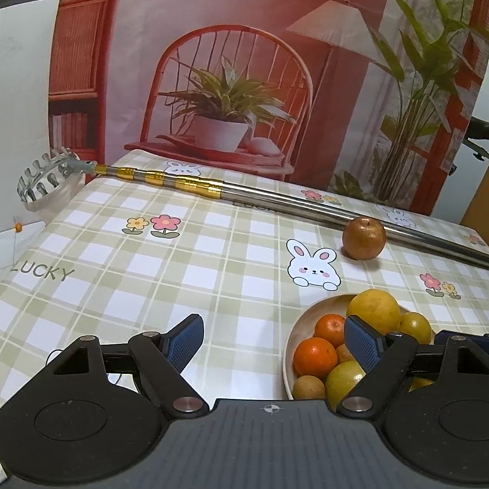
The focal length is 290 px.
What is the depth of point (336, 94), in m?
0.645
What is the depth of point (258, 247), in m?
0.383
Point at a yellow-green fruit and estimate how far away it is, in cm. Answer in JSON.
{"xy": [377, 307], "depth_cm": 25.8}
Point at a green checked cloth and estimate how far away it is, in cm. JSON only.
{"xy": [131, 259], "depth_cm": 30.5}
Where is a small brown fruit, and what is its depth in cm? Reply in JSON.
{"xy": [364, 236], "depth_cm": 38.0}
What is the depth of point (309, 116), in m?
0.682
